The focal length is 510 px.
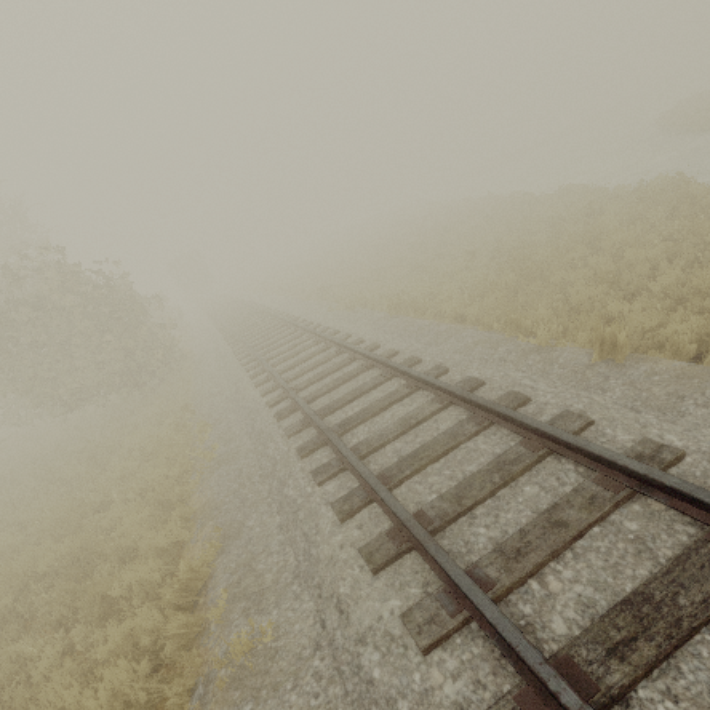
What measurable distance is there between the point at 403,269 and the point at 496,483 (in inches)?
610

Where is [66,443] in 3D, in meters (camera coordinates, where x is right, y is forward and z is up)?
(-8.90, 16.81, -2.79)

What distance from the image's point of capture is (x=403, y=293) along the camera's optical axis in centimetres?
1470

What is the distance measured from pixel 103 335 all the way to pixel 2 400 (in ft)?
22.2

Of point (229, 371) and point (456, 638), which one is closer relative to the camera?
point (456, 638)

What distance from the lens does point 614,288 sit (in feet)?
27.9

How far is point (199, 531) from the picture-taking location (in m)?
7.17

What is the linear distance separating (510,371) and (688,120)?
2545cm

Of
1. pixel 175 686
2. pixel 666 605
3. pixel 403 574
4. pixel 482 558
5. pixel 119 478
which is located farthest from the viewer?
pixel 119 478

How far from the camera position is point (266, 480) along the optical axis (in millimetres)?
7288

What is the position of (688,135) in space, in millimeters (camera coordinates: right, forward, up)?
(15380, 22470, 10120)

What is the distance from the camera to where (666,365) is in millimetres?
5426

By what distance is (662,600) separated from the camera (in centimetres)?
277

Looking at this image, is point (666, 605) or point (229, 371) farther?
point (229, 371)

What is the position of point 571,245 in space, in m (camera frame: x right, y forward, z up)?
(5.24, 11.96, 2.63)

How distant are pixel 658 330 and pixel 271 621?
6.03 meters

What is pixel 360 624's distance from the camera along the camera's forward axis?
12.6 feet

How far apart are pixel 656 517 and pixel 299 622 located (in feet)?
9.78

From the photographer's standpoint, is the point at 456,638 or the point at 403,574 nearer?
the point at 456,638

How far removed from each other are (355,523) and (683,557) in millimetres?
2931

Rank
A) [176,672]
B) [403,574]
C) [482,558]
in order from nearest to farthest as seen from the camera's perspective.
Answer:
[482,558] → [403,574] → [176,672]

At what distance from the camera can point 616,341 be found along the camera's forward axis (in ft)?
19.7
